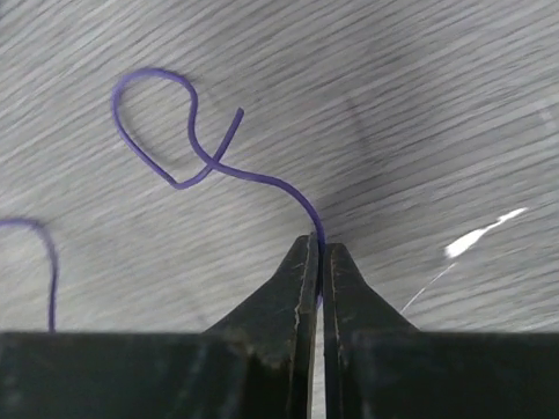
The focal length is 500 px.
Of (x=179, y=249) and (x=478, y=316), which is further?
(x=179, y=249)

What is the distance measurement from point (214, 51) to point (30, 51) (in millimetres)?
61

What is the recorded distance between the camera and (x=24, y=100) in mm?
168

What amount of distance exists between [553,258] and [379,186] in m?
0.05

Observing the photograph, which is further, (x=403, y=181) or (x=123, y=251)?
(x=123, y=251)

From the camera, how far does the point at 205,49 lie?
0.14 meters

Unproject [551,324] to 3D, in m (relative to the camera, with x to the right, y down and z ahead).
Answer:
(0.081, 0.034, 0.142)

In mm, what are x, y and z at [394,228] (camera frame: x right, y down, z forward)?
(34, 6, 145)

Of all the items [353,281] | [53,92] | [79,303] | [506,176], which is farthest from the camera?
[79,303]

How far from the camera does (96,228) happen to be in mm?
181

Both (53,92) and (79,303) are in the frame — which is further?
(79,303)

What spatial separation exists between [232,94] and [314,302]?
0.07 metres

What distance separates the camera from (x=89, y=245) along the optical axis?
18.5 centimetres

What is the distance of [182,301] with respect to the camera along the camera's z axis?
0.18m

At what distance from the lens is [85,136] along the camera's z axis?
16.6 cm

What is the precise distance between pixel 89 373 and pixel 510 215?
125 mm

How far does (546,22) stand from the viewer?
0.364 ft

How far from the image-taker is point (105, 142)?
165mm

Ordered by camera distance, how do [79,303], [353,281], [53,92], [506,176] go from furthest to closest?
1. [79,303]
2. [53,92]
3. [506,176]
4. [353,281]

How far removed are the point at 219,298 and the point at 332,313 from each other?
9.2 centimetres

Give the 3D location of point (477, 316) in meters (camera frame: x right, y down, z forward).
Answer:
(0.061, 0.033, 0.149)

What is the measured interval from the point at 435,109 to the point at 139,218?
103 millimetres

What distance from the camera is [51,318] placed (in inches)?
8.16
